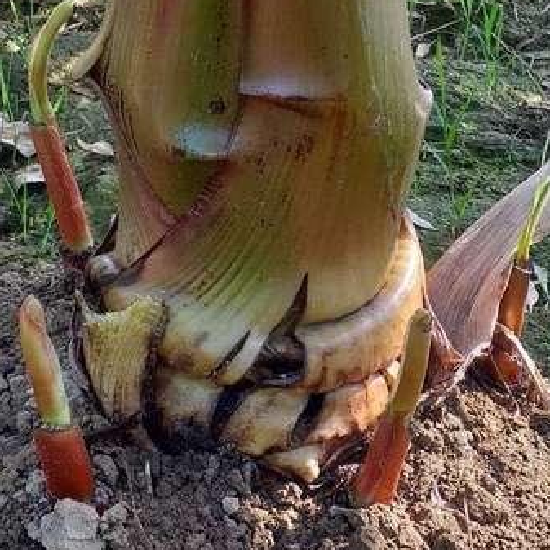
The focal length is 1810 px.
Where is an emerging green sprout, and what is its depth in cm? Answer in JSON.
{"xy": [54, 141], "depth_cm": 117.3}
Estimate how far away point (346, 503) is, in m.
1.17
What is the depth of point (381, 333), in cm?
115.4
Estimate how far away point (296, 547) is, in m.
1.14
